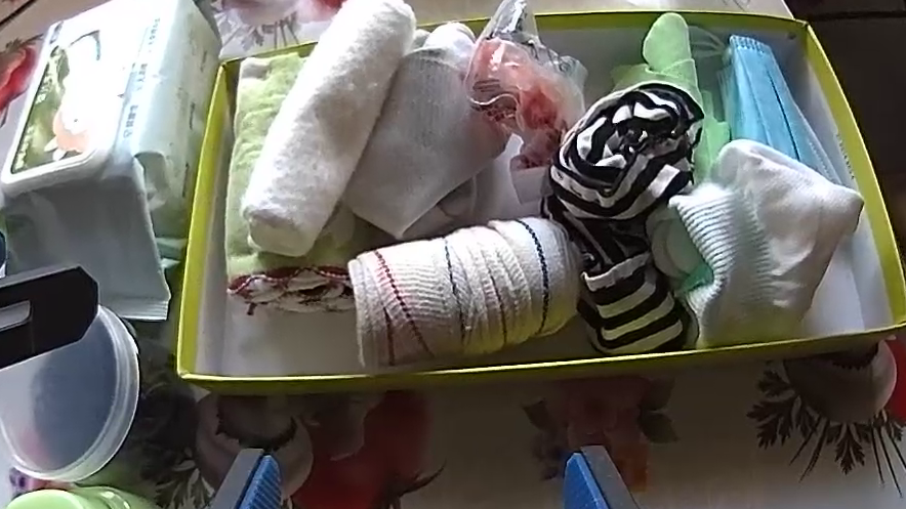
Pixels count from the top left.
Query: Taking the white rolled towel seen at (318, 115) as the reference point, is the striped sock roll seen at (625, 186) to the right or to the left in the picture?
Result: Right
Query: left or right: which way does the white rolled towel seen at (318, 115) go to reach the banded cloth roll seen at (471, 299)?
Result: Right
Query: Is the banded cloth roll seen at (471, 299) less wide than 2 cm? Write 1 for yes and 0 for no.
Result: 0
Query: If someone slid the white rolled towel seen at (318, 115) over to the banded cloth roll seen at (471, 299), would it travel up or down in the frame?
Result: Down
